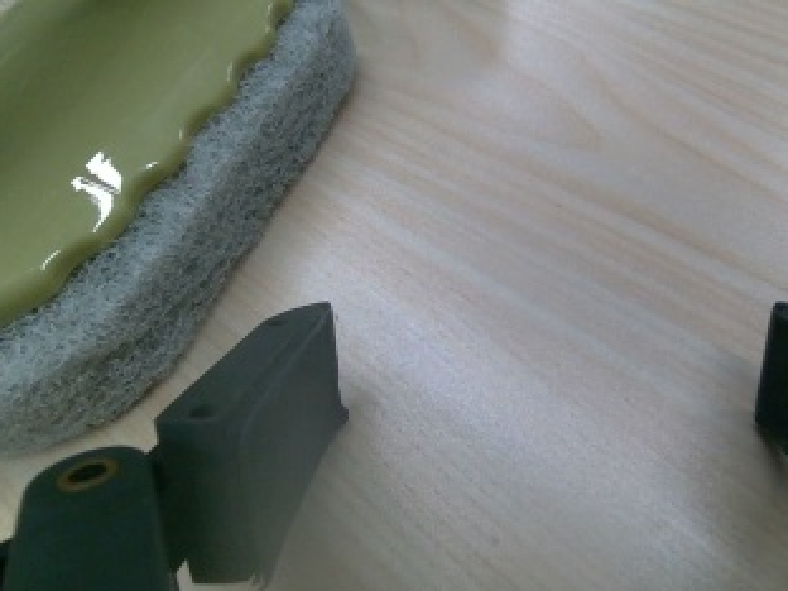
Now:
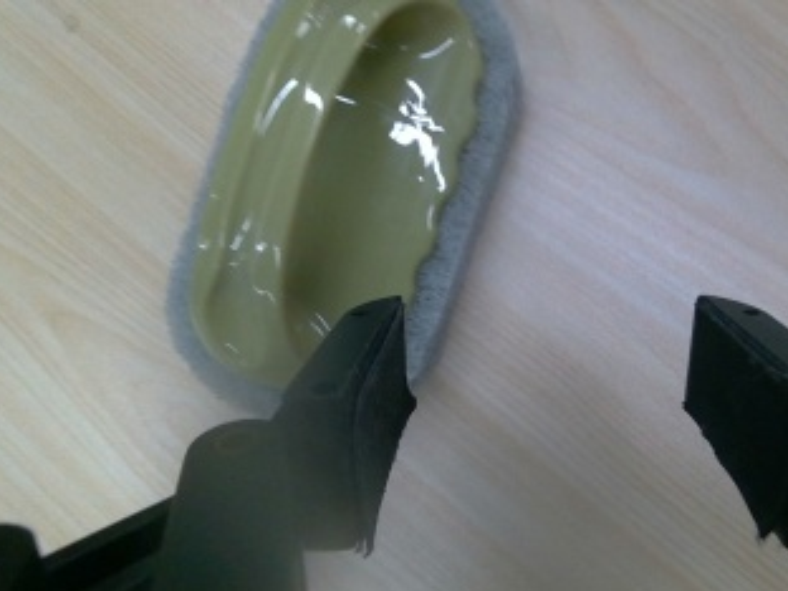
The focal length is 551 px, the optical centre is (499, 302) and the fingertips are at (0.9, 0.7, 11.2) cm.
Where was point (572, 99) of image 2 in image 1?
[416, 83]
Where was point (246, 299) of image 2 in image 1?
out of view
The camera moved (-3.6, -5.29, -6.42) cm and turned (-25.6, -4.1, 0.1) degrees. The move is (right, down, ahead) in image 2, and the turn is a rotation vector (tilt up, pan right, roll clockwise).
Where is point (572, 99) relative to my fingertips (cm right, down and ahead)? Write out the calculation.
Same point in image 1: (416, 83)
Lens distortion: small
Without the rotation = (416, 83) rotated by (25.6, 4.1, -0.1) degrees = (433, -289)
Disparity in y = -289 - 99 = -388 px
Pixels from centre = -289 - 302 = -591 px
Depth = (focal length · move down - pixels from centre · move ahead) / disparity = (551 · (-5.29) - (-591) · (-6.42)) / (-388) = (-2914.79 - 3794.22) / (-388) = -6709.01 / (-388) = 17.3 cm
Right of the camera = (x - centre x) · depth / focal length = (572 - 499) · 17.3 / 551 = 2.3 cm
Down from the camera = (y - centre y) · depth / focal length = (99 - 302) · 17.3 / 551 = -6.4 cm
From the fingertips = (right, down, depth) - fingertips = (2.3, -6.4, 17.3) - (0.9, 0.7, 11.2) = (1.4, -7.1, 6.1) cm
Between the fingers? no
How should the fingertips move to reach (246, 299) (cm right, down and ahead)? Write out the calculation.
Same point in image 1: out of view, so can't triangulate
Depth by eye ≈ 13.7 cm
Right of the camera = (x - centre x) · depth / focal length = (246 - 499) · 13.7 / 551 = -6.3 cm
Down from the camera = (y - centre y) · depth / focal length = (299 - 302) · 13.7 / 551 = -0.1 cm
From the fingertips = (right, down, depth) - fingertips = (-6.3, -0.1, 13.7) - (0.9, 0.7, 11.2) = (-7.2, -0.8, 2.5) cm
Between the fingers? no
